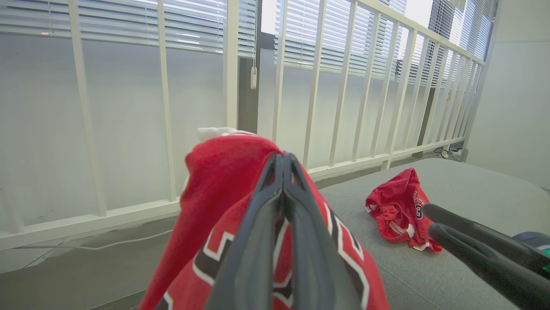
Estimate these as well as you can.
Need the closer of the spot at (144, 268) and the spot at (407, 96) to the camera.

The spot at (144, 268).

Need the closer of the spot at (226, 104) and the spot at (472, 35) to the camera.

The spot at (226, 104).

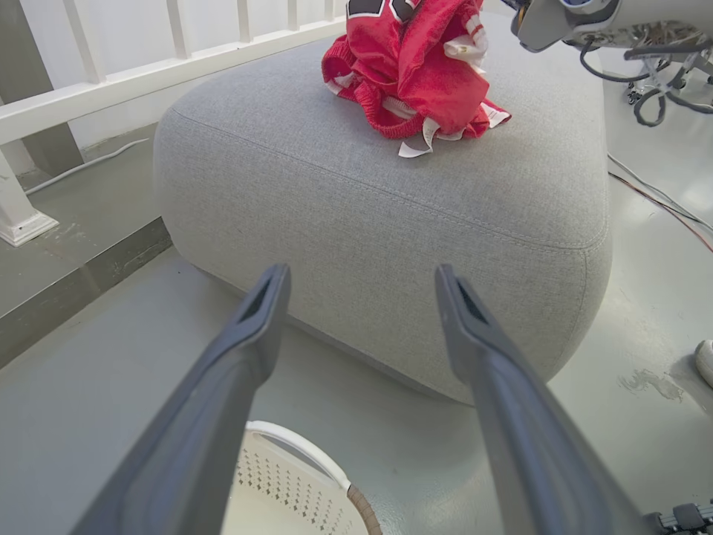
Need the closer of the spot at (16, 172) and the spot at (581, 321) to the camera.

The spot at (581, 321).

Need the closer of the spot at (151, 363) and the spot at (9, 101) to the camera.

The spot at (151, 363).

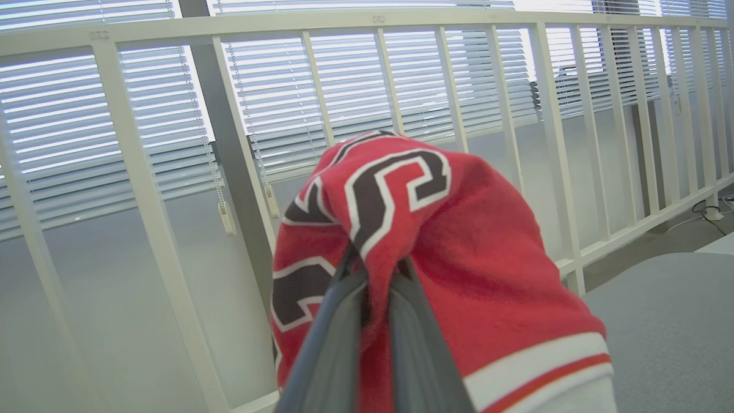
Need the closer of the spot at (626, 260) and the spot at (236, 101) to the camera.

The spot at (236, 101).

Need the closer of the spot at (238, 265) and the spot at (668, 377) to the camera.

The spot at (668, 377).

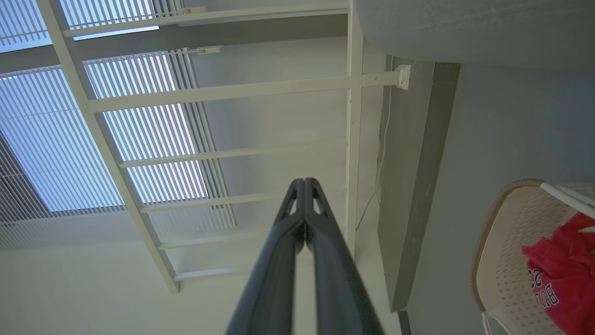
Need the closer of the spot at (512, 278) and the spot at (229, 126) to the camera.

The spot at (512, 278).

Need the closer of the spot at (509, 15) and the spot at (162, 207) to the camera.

The spot at (509, 15).

